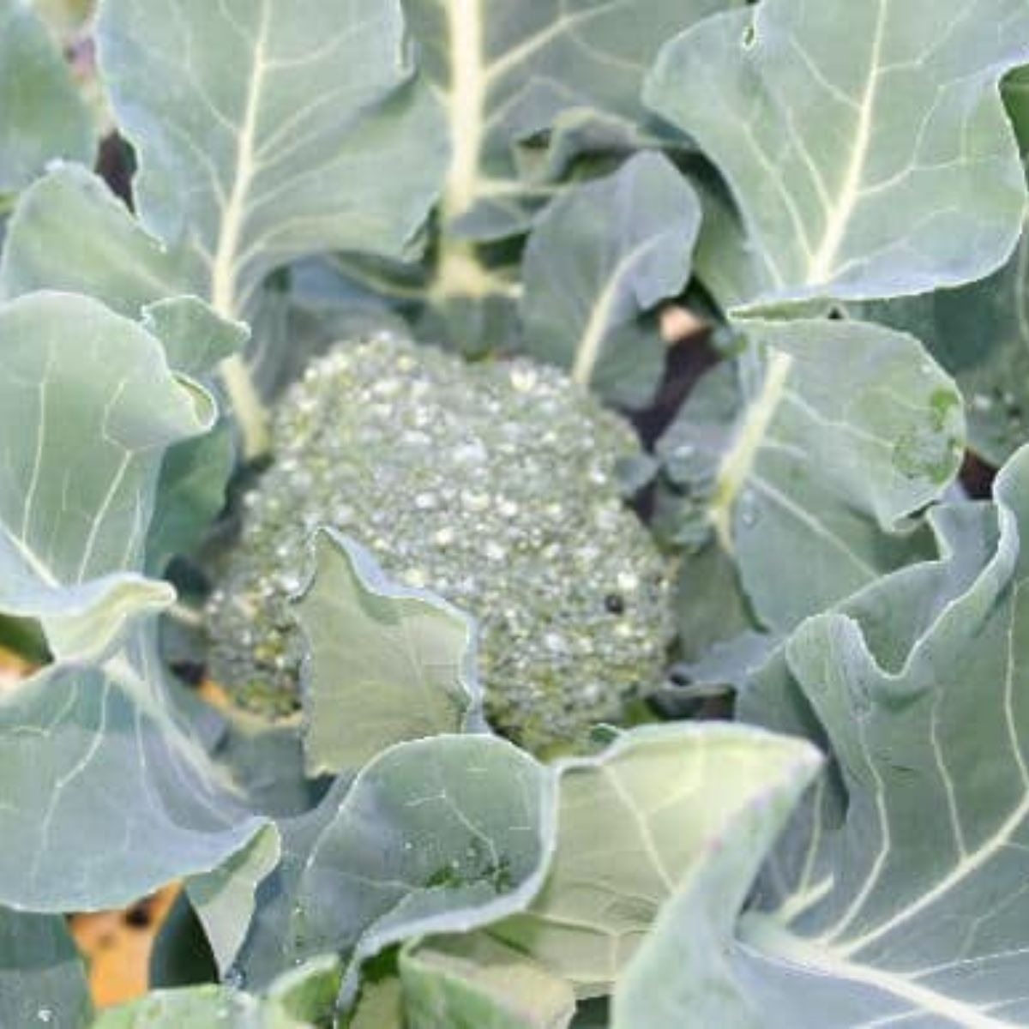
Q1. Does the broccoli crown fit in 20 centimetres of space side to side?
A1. yes

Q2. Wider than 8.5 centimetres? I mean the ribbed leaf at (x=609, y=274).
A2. no

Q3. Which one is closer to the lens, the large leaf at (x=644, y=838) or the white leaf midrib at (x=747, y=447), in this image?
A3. the large leaf

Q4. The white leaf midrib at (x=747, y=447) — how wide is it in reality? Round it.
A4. ~1 centimetre

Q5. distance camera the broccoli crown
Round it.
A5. ~96 centimetres

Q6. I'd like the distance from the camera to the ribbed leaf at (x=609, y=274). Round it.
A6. ~104 centimetres

